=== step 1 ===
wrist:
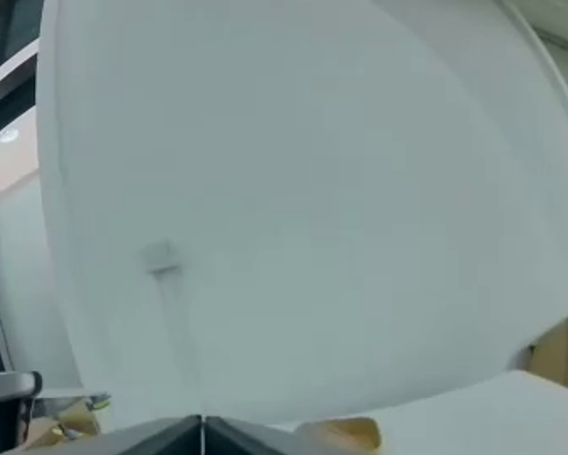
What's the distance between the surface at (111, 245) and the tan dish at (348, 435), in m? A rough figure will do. 0.78
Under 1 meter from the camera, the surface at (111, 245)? Yes.
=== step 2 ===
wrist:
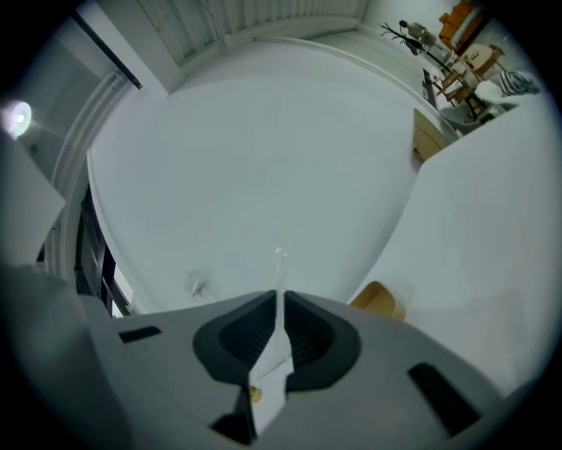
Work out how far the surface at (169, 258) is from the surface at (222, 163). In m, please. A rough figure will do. 0.50
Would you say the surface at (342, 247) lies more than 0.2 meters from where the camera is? Yes.
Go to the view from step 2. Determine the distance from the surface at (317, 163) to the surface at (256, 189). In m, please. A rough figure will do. 0.27
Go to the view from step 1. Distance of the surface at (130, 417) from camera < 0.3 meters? No.
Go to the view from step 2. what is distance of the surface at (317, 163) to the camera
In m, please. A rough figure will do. 0.52
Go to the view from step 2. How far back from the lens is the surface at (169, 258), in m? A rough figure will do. 0.49
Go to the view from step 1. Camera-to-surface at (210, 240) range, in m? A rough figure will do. 0.67
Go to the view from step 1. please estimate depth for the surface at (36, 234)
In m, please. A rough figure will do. 0.89
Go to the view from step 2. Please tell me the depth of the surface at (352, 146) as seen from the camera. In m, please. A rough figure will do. 0.53
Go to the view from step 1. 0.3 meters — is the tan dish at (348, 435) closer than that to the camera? No.
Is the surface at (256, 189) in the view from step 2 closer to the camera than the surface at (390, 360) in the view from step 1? Yes.
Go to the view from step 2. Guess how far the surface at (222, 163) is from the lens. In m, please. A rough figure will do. 0.52
